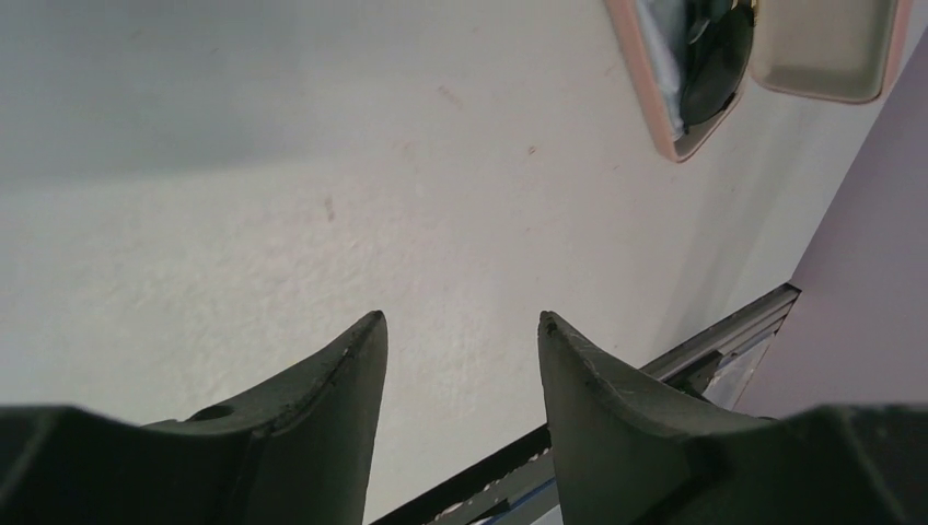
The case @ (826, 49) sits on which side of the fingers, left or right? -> right
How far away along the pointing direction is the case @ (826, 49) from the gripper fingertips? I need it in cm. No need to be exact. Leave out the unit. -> 16
